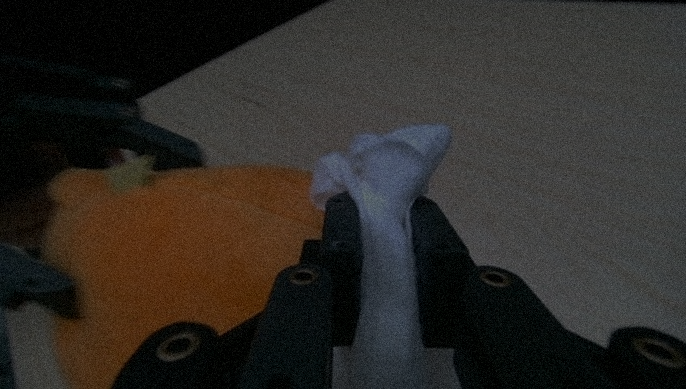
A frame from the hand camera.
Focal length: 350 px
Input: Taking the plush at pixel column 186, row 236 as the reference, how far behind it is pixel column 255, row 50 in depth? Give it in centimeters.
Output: 41.4 cm
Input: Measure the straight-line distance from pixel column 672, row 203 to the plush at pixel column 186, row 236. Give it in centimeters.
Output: 24.3 cm
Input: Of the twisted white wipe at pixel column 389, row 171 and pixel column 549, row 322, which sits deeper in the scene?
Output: The twisted white wipe at pixel column 389, row 171
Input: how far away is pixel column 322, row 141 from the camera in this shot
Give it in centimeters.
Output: 30.7 cm
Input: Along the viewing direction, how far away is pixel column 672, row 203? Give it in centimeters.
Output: 19.1 cm
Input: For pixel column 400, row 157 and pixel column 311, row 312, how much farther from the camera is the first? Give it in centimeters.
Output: 4.5 cm
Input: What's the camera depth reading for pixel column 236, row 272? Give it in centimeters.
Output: 9.8 cm
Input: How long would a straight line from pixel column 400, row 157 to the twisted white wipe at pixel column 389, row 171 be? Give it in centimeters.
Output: 0.6 cm
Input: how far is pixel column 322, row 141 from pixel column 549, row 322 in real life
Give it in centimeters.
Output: 26.5 cm
